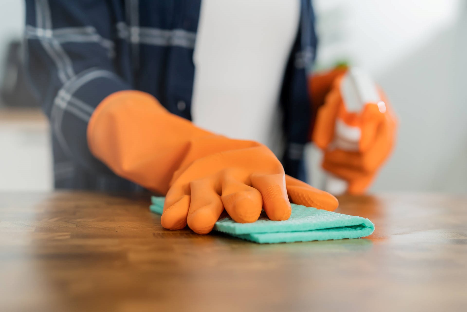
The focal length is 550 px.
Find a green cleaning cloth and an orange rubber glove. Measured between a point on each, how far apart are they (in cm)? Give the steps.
Green cleaning cloth: pixel (294, 226), depth ≈ 33.4 cm
Orange rubber glove: pixel (194, 165), depth ≈ 40.8 cm
Gap in the image plane ≈ 7.5 cm
Depth gap = 40.8 − 33.4 = 7.4 cm
Straight-line distance = √(gap in the image plane² + depth gap²) = √(7.5² + 7.4²) = 10.5 cm
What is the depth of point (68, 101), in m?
0.567
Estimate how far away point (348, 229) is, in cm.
34.9
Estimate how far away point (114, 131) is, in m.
0.490
